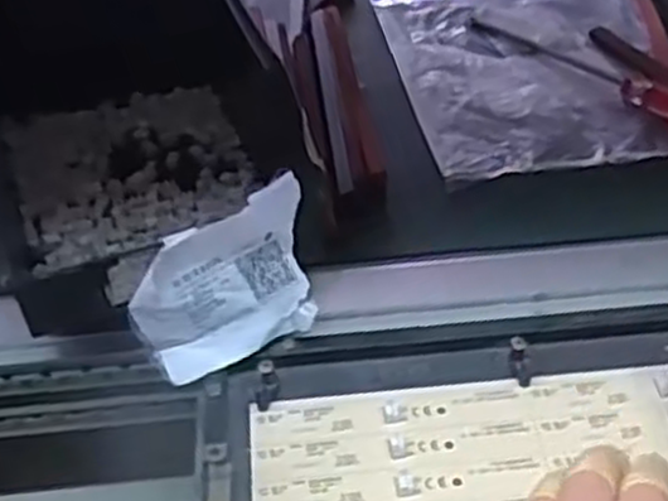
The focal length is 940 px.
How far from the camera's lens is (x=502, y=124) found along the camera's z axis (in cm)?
59.8

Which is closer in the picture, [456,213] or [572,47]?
[456,213]

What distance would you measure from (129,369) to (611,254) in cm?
26.1

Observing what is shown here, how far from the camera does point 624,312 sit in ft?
1.553

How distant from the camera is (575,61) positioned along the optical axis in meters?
0.649

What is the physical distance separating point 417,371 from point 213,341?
10.1 cm

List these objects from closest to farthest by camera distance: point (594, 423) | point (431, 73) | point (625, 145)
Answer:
point (594, 423), point (625, 145), point (431, 73)

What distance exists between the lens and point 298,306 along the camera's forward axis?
0.451m

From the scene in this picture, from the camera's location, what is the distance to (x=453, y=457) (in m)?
0.418

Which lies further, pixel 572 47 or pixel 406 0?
pixel 406 0

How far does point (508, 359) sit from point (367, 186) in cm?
13.8

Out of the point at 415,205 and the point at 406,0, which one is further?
the point at 406,0

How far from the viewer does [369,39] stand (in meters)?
0.693

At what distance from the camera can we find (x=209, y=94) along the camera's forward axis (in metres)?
0.606

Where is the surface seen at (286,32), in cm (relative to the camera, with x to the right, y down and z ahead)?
(-3.3, -15.5, 66.8)

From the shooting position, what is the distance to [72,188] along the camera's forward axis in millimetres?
543

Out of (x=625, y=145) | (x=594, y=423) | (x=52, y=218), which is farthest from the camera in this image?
(x=625, y=145)

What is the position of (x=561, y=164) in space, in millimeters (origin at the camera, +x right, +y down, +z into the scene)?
(138, -52, 567)

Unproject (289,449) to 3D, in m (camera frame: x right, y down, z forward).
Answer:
(-0.020, 0.091, 0.425)

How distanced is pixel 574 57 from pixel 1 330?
1.372 feet

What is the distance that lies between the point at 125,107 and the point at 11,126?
70 millimetres

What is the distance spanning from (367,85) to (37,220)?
243mm

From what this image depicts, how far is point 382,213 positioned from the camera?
53.5cm
